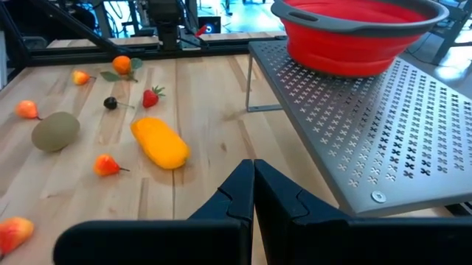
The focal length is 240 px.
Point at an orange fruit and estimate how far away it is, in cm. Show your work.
Location: (122, 62)
Edge pixels: (112, 65), (130, 65)
Apparent size = 130 − 112 = 18 px
Physical size ≈ 4.2 cm
Depth = focal length × physical size / apparent size = 240 × 4.2 / 18 = 56.0 cm
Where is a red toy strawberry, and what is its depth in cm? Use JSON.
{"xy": [153, 93], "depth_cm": 47.5}
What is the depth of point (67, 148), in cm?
38.7
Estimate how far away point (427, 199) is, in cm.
17.1
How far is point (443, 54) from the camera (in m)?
2.759
